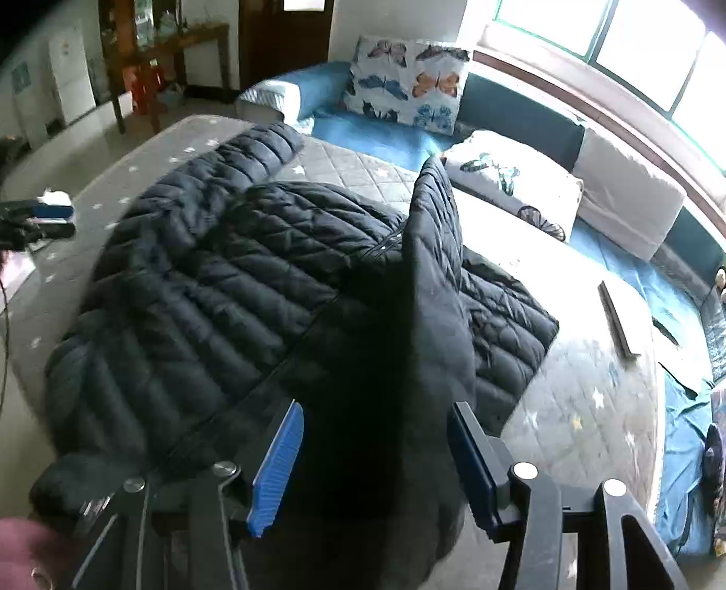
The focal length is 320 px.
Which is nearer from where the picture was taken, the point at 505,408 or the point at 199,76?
the point at 505,408

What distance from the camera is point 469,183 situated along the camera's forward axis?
38.73 inches

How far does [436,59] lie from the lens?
106.3 centimetres

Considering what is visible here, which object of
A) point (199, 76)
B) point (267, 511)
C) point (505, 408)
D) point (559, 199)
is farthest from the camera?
point (199, 76)

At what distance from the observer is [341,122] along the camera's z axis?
1.205m

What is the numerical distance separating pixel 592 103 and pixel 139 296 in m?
1.769

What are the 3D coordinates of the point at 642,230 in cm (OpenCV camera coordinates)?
(117.5, -30.6, 95.2)

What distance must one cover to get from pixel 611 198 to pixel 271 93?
1401 mm

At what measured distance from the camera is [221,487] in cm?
6.2

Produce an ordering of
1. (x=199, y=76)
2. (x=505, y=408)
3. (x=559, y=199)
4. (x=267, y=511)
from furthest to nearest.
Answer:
(x=199, y=76)
(x=559, y=199)
(x=505, y=408)
(x=267, y=511)

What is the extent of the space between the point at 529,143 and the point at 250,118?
45.23 inches

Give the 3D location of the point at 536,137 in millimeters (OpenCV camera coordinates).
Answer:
(740, -702, 1125)

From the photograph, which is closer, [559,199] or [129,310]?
[129,310]

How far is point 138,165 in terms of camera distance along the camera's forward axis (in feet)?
1.741

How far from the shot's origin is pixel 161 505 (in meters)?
0.056

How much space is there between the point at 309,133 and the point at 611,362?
46.73 inches

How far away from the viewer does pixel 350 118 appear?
4.089 feet

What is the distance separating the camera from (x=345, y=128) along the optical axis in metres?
1.174

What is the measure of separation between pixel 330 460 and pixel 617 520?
0.171m

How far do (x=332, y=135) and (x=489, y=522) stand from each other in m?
1.265

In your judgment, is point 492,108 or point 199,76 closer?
point 492,108

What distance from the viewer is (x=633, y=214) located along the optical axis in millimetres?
951

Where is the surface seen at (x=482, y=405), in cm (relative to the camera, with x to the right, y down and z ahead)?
(8.5, 7.7, 20.6)
